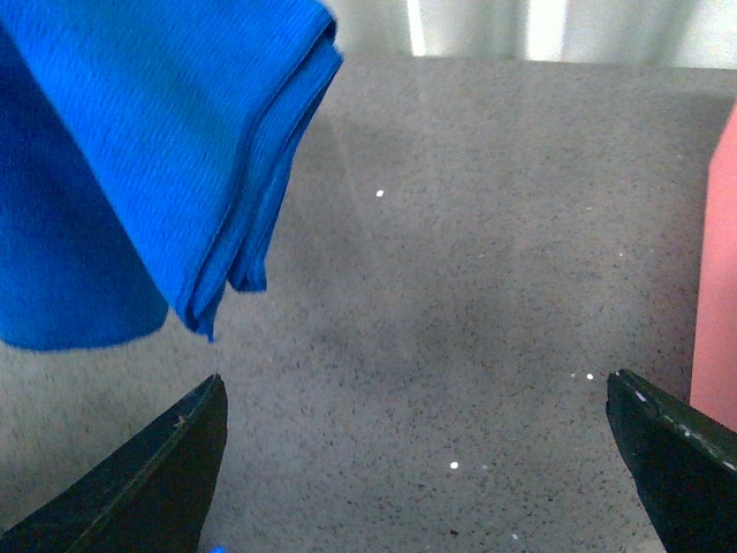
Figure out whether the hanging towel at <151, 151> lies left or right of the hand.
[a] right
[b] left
[b] left
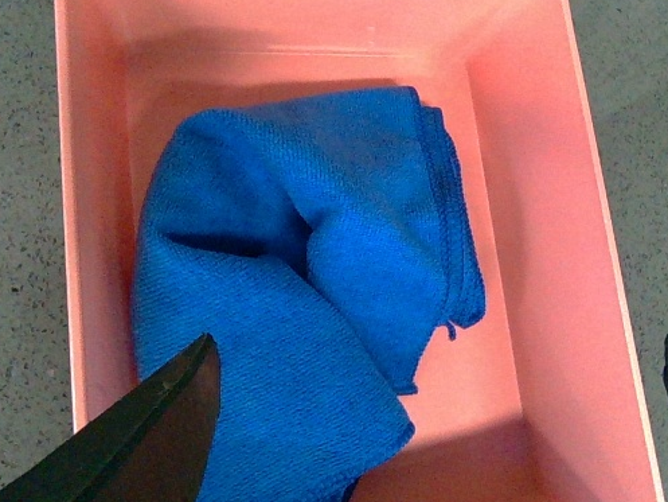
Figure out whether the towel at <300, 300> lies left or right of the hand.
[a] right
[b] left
[b] left
